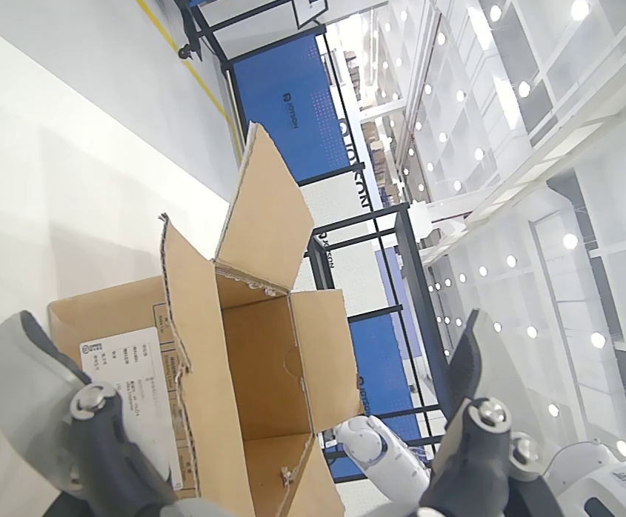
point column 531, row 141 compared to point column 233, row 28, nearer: Point column 233, row 28.
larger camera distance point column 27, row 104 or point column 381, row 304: Point column 381, row 304.
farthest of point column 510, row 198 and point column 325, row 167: Point column 510, row 198.
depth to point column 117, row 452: 7cm.
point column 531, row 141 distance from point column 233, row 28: 386cm.
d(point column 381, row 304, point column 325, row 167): 147cm.
